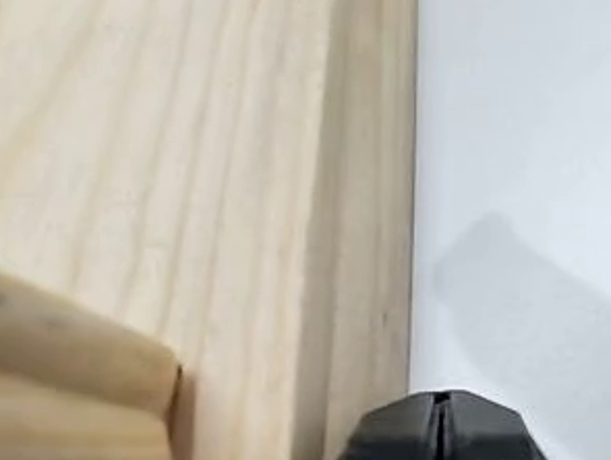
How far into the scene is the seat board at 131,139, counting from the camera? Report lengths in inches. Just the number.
5.4

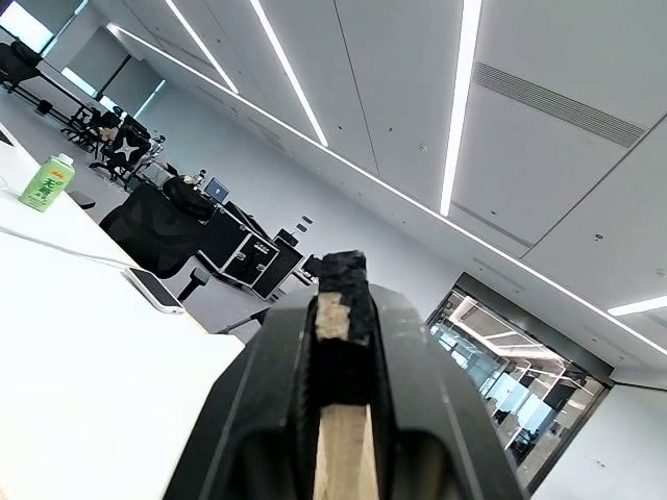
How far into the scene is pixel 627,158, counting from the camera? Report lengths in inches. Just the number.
75.3

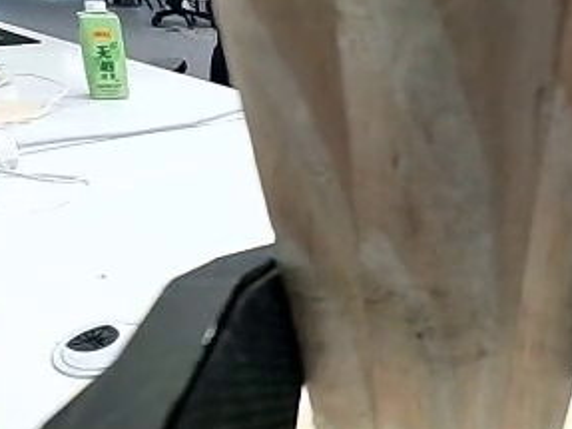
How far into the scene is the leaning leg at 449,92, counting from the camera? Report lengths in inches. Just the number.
2.2

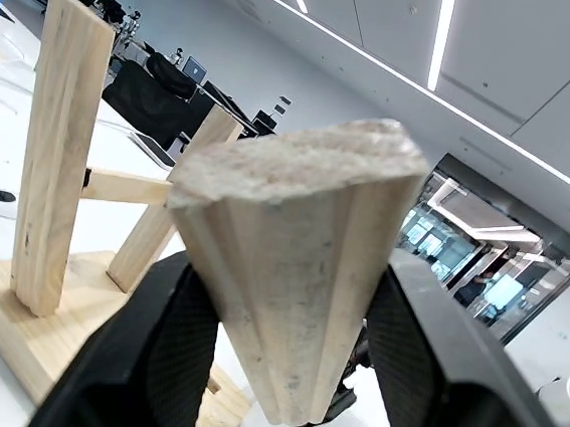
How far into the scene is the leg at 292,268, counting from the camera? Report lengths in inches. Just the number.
2.6

